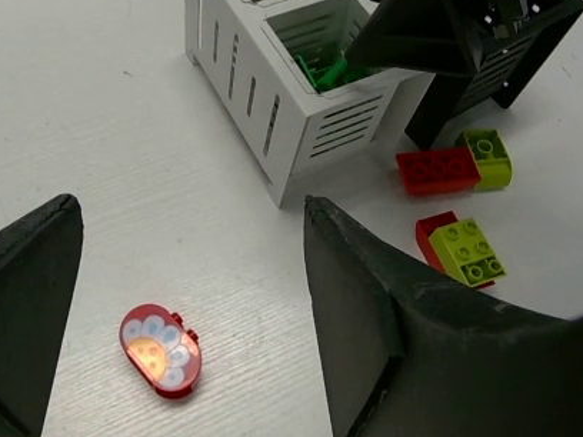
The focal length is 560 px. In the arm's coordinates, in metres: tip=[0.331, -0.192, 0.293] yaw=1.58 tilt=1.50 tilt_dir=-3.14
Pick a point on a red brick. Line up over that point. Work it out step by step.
Red brick: at (437, 170)
Going straight down, the gripper lands at: (185, 410)
Error right in the image ~ 0.204 m
Error up in the image ~ 0.181 m
Image right, in the arm's axes = (cos(yaw), sin(yaw)) = (cos(1.58), sin(1.58)) = (-0.009, 1.000)
Image up, in the arm's axes = (-sin(yaw), cos(yaw)) = (-1.000, -0.009)
Move = error right * image right + error up * image up = 0.204 * (-0.009, 1.000) + 0.181 * (-1.000, -0.009) = (-0.183, 0.202) m
New position = tip + move = (0.331, -0.192) + (-0.183, 0.202) = (0.148, 0.010) m
Distance to move = sqrt((-0.183)**2 + 0.202**2) = 0.273 m
Lined up already (within 0.02 m)? 0.273 >= 0.02, so no
